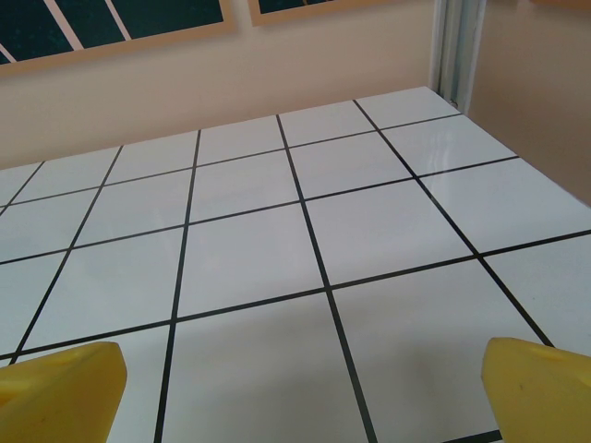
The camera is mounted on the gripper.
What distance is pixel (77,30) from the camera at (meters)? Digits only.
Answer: 0.393
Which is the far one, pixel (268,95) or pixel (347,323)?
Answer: pixel (268,95)
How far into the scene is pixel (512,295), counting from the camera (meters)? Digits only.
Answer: 0.208
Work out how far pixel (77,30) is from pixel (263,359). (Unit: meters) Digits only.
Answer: 0.409
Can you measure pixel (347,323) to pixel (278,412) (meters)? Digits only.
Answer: 0.061
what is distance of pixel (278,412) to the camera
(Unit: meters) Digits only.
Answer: 0.176
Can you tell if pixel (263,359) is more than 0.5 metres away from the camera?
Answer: No.
